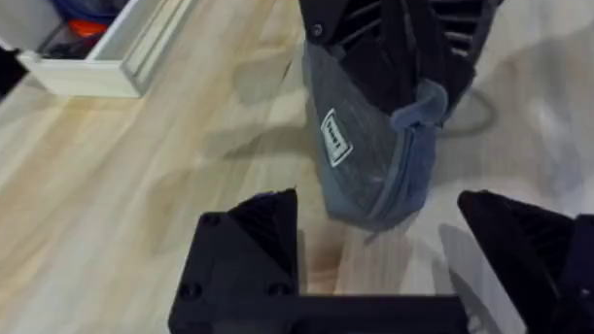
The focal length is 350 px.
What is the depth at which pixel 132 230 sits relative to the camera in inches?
11.06

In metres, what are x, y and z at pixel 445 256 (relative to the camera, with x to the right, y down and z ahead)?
(0.100, 0.060, 0.236)

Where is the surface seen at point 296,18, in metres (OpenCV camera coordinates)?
(-0.001, -0.170, 0.408)

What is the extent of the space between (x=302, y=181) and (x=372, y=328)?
0.192 m

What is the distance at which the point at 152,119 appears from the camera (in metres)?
0.350

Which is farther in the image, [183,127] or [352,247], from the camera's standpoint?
[183,127]

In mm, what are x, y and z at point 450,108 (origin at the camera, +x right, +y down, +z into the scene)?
(68, -26, 156)

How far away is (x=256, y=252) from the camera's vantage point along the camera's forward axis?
0.441 ft

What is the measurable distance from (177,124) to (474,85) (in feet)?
0.905

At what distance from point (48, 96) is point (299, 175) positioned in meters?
0.309

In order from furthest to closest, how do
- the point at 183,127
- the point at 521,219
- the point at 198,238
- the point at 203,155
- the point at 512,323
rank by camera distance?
the point at 183,127, the point at 203,155, the point at 512,323, the point at 521,219, the point at 198,238

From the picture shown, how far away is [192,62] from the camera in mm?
391

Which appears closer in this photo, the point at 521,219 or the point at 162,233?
the point at 521,219

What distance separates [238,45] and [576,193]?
339mm

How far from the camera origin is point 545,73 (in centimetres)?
31.1

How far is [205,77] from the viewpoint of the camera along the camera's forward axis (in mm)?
374

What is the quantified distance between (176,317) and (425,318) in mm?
77

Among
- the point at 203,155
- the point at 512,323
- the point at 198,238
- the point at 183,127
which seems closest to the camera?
the point at 198,238

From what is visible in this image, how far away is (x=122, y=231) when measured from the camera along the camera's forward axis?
28.1 cm

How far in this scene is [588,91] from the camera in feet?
0.965

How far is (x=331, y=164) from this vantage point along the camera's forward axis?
0.236m

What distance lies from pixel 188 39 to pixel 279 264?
0.363 meters
